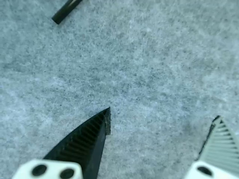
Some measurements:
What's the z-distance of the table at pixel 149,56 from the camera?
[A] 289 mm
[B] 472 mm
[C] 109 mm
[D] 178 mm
C
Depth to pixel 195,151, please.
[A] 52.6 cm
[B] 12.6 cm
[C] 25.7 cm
B
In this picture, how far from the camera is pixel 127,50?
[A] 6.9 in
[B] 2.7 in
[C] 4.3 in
C
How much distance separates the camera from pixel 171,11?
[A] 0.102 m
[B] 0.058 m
A
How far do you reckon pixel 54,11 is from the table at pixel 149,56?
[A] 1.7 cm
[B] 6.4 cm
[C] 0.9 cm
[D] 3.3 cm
B
